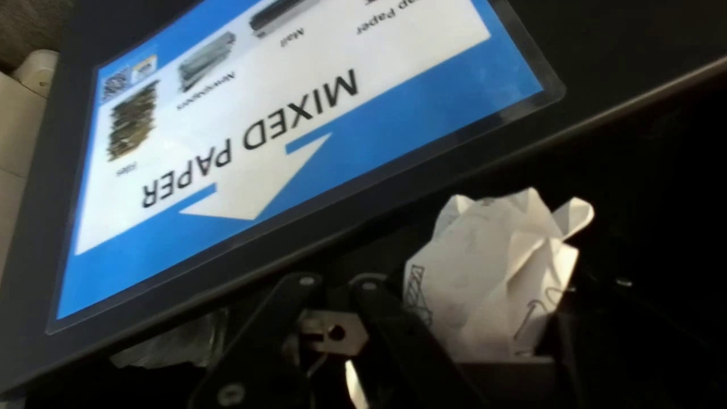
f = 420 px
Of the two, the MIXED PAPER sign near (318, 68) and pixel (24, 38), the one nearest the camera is the MIXED PAPER sign near (318, 68).
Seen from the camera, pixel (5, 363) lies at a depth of 24.5cm.
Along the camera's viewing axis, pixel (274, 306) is 11.0cm out.
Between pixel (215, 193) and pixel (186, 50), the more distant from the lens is pixel (186, 50).
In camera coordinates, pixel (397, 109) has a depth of 19.3cm.
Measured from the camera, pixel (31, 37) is 72.3cm away.
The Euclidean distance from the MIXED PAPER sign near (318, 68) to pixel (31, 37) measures 77.3cm.
